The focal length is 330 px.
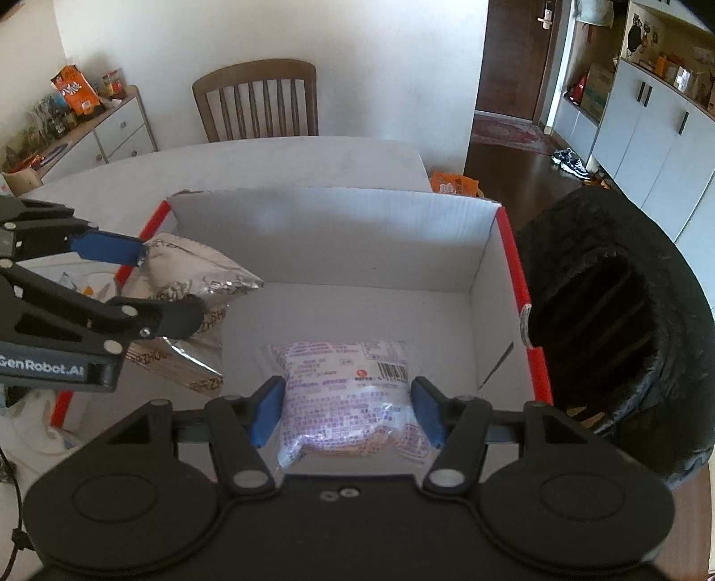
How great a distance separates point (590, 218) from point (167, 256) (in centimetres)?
54.4

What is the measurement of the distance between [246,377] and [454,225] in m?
0.21

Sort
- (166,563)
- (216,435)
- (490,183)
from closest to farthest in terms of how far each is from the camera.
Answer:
(166,563)
(216,435)
(490,183)

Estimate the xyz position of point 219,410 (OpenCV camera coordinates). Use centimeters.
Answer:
(-3.6, 2.9, 8.4)

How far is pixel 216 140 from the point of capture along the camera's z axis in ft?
3.51

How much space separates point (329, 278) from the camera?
0.31 meters

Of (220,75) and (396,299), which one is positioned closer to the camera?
(396,299)

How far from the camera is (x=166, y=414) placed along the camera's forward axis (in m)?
0.07

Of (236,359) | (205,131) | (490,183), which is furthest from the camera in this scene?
(490,183)

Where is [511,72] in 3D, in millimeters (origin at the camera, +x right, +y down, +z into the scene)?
(1312, -1908, 1987)

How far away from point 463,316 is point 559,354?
0.41 meters

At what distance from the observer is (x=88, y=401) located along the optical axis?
16.0 centimetres

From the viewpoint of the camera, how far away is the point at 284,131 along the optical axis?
1.07 metres

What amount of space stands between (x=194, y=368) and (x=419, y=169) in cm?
40.4

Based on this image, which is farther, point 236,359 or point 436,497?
point 236,359

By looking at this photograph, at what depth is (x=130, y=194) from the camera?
45.0 cm

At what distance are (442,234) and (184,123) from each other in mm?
1265

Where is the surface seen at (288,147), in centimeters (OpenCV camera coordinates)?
(-9.9, -25.5, 48.7)

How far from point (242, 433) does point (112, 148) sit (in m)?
1.27

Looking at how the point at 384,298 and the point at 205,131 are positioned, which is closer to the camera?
the point at 384,298

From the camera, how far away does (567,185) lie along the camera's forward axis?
175.7cm

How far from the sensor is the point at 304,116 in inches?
39.73

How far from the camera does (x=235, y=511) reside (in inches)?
1.85
